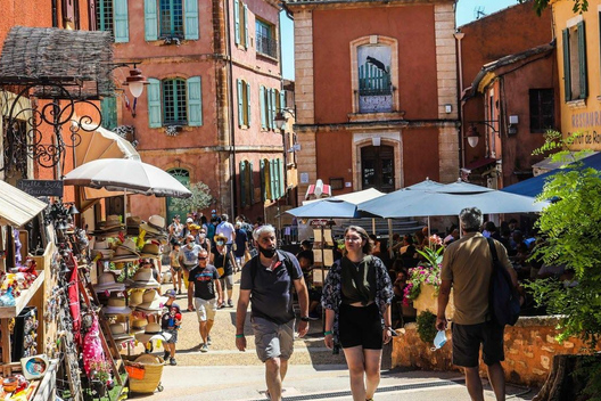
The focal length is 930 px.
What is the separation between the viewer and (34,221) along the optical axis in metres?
7.63

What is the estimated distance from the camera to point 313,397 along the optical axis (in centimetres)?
908

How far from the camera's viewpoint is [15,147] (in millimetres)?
8958

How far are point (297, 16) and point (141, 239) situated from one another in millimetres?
19860

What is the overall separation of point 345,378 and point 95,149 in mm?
5668

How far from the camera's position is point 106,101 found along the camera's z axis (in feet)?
108

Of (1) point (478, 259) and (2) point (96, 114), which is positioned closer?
(1) point (478, 259)

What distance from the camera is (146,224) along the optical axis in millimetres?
11809

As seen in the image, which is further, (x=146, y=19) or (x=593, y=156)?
(x=146, y=19)

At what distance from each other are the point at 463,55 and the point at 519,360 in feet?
75.2

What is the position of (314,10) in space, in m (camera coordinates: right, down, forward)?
(0.47, -6.21, 30.11)

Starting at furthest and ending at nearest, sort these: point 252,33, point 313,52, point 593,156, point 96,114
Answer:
point 252,33, point 313,52, point 96,114, point 593,156

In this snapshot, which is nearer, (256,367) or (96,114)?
(256,367)

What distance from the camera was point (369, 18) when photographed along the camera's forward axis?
30.3 m

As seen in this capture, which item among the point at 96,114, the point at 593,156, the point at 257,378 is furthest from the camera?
the point at 96,114

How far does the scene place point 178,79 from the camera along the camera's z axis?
3284cm

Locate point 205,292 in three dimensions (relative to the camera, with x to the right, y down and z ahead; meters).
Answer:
(-1.40, 1.35, 13.73)

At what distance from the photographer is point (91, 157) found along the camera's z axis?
13864mm

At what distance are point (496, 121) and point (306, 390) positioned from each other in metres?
16.2

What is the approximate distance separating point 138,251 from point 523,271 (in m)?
6.03

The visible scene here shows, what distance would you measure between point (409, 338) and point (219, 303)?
7.63m

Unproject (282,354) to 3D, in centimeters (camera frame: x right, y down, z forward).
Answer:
(-15, 130, 785)

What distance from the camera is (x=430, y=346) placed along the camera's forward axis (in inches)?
438
